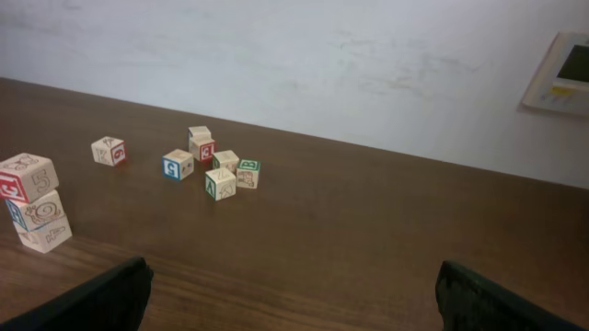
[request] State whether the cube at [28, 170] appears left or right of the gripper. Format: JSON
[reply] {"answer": "left"}
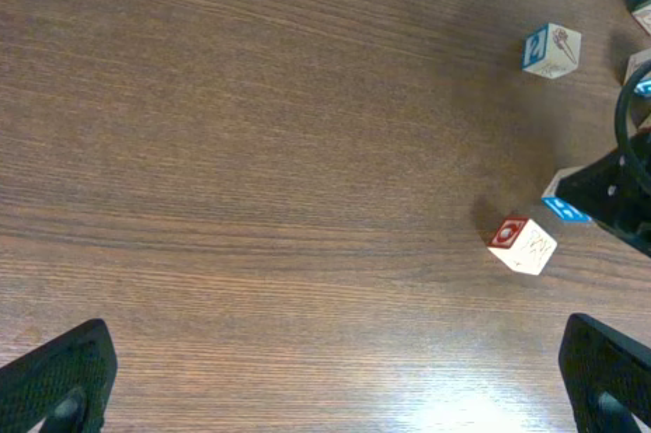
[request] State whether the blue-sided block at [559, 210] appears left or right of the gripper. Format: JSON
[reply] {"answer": "right"}
